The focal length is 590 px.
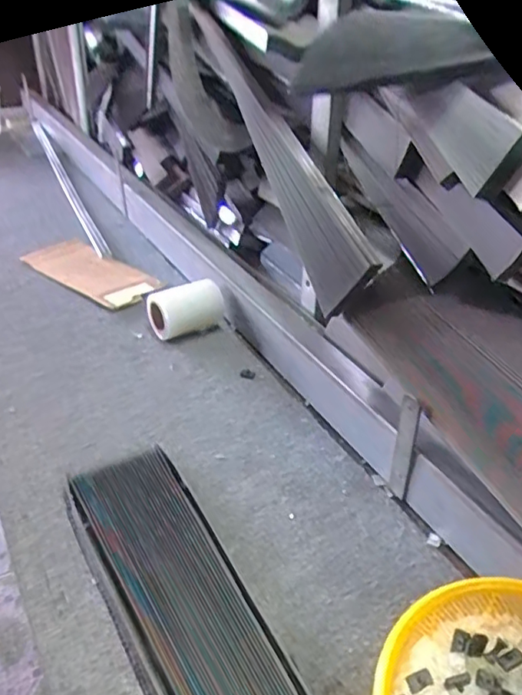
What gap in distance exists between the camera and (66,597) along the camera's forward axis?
571 millimetres

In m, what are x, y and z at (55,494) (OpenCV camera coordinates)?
(-0.239, 0.171, 0.687)

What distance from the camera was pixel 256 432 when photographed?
79.6 centimetres

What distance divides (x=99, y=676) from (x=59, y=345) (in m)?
0.56

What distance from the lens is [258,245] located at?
110.2 cm

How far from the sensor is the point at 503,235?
1.860 ft

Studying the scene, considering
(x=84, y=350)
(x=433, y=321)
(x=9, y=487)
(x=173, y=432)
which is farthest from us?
(x=84, y=350)

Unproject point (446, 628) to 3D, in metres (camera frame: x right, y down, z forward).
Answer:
(0.158, 0.240, 0.504)

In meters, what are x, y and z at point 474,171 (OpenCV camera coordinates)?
(0.172, -0.142, 0.474)

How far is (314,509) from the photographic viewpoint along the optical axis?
0.68m

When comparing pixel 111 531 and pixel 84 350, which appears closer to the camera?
pixel 111 531

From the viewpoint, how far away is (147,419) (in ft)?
2.65

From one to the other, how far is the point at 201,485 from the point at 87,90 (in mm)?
1149

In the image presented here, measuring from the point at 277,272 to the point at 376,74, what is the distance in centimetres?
55.5

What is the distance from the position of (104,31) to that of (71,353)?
0.84 metres

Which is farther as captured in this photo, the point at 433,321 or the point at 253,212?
the point at 253,212

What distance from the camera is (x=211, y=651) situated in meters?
0.52

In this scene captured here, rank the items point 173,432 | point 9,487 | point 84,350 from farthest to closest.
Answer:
1. point 84,350
2. point 173,432
3. point 9,487

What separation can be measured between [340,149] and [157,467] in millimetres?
465

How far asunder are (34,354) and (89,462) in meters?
0.28

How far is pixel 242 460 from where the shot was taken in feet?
2.45

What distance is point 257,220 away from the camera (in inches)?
42.93

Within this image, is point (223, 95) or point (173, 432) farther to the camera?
point (223, 95)
